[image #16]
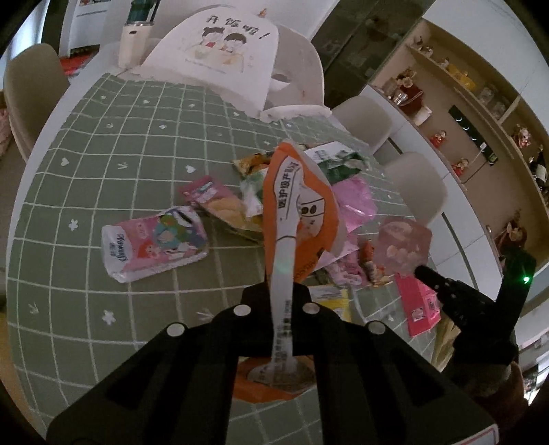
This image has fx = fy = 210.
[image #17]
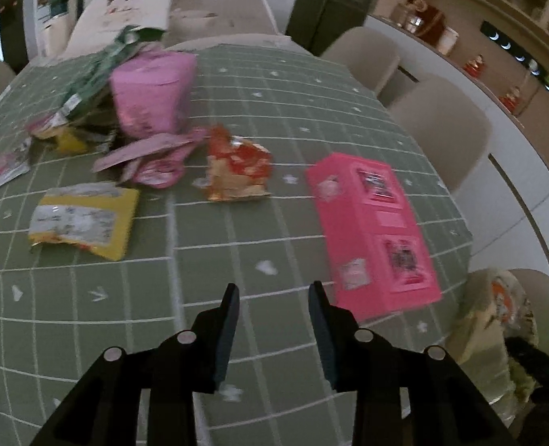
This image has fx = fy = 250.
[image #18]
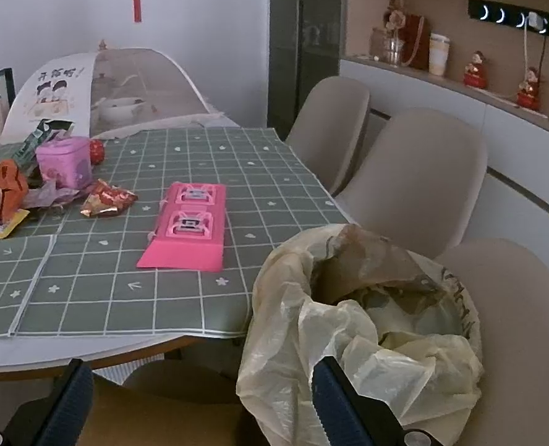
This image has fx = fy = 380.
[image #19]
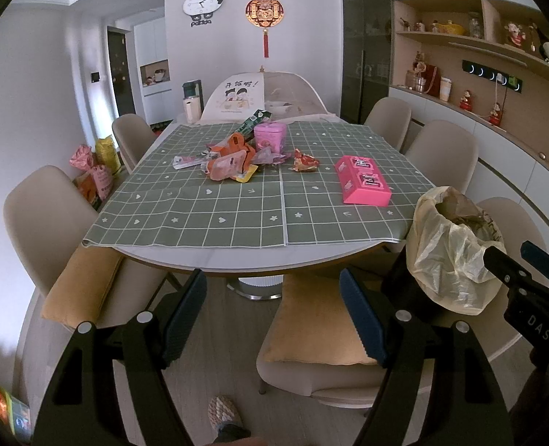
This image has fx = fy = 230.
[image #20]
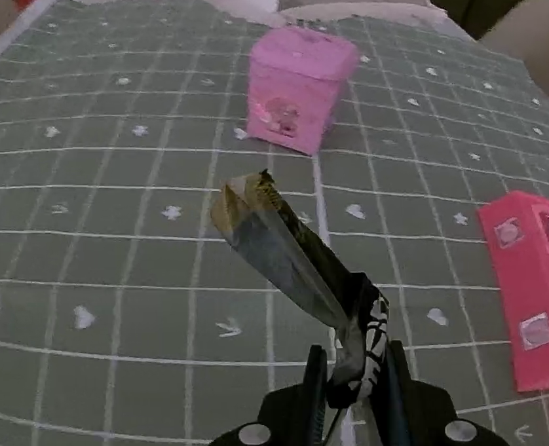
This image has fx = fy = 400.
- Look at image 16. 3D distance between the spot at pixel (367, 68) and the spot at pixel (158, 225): 1.623 m
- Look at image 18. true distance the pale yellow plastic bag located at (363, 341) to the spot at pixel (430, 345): 0.065 m
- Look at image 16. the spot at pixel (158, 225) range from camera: 0.204 m
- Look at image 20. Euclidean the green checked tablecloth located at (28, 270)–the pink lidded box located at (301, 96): 0.244 m
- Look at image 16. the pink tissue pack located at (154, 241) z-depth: 0.191 m
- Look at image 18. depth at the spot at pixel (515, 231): 0.917 m
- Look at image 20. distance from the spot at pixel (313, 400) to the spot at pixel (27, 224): 0.290 m
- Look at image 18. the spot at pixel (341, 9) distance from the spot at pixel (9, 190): 1.573 m
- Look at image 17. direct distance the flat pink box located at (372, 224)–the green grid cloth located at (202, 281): 0.154 m
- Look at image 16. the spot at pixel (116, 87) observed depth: 0.288 m
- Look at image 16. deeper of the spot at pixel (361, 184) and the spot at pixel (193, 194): the spot at pixel (361, 184)
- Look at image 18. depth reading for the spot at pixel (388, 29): 1.554 m
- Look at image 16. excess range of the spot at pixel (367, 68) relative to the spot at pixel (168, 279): 0.925 m
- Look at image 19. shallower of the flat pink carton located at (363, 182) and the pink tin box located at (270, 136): the flat pink carton
